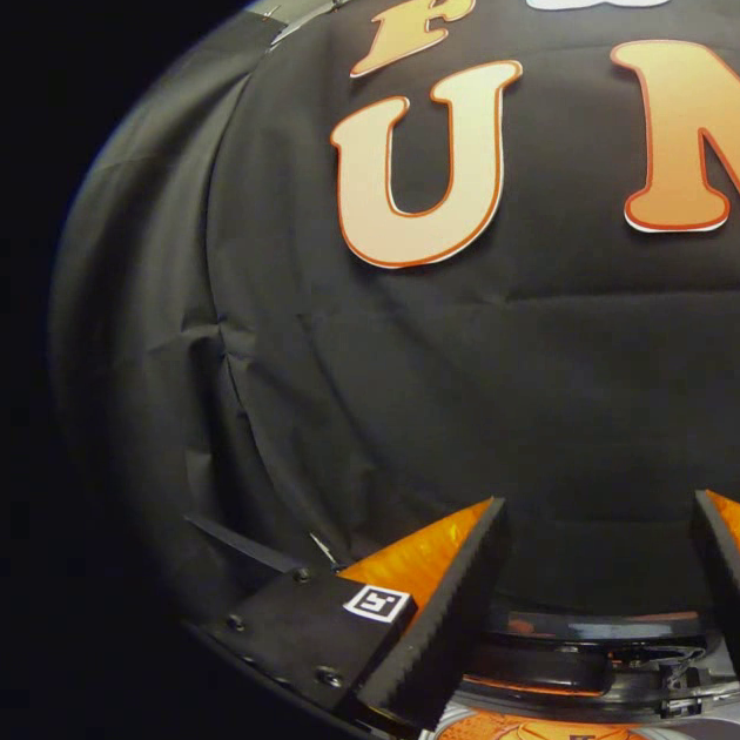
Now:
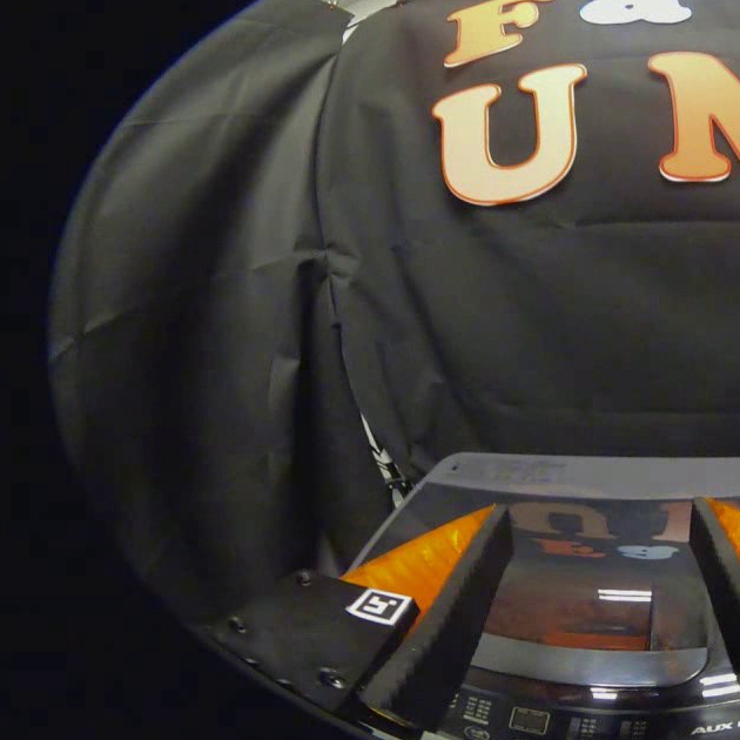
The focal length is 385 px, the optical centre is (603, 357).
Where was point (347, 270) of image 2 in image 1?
[244, 350]
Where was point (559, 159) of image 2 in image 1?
[481, 199]
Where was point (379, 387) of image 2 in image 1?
[304, 480]
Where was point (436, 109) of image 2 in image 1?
[335, 134]
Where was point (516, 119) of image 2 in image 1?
[425, 143]
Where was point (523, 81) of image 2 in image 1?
[437, 89]
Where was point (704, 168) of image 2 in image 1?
[689, 211]
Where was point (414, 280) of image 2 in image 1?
[320, 359]
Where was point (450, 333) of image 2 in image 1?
[368, 425]
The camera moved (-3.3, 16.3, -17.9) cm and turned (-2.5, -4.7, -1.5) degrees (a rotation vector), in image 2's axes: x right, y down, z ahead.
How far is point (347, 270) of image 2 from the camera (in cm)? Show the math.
Same point in image 1: (244, 350)
Lens distortion: too large to triangulate
Depth by eye ~ 68.4 cm
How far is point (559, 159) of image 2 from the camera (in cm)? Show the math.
Same point in image 1: (481, 199)
Lens distortion: too large to triangulate
Depth by eye ~ 61.6 cm
